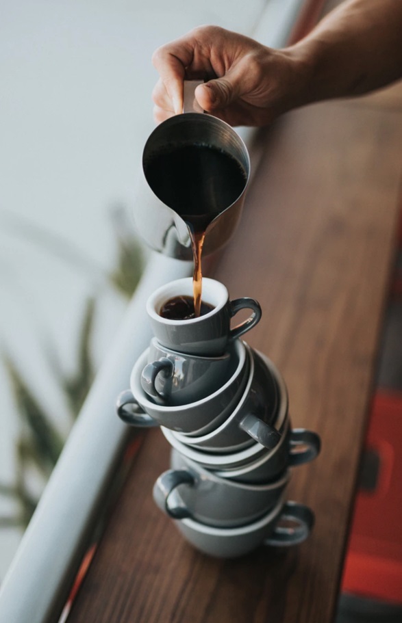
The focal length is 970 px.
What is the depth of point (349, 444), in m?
0.880
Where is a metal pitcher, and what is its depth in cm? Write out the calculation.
Position in the image: (167, 216)
Endpoints: (174, 257), (198, 82)
Size in pixels = √((198 − 174)² + (257 − 82)²) = 177 px
True size ≈ 12.3 cm
Distance from the camera = focal length × true size ÷ size in pixels = 970 × 12.3 ÷ 177 = 67.4 cm
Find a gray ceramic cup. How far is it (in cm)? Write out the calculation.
Position in the image: (255, 455)
Endpoints: (174, 448), (318, 453)
Size in pixels = √((318 − 174)² + (453 − 448)²) = 144 px
True size ≈ 10.5 cm
Distance from the camera = focal length × true size ÷ size in pixels = 970 × 10.5 ÷ 144 = 70.7 cm
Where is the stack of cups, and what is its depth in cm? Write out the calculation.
Position in the image: (218, 426)
Endpoints: (174, 282), (255, 547)
Size in pixels = √((255 − 174)² + (547 − 282)²) = 277 px
True size ≈ 19.7 cm
Distance from the camera = focal length × true size ÷ size in pixels = 970 × 19.7 ÷ 277 = 69.0 cm
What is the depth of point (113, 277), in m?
1.005
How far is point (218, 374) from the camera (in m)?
0.661
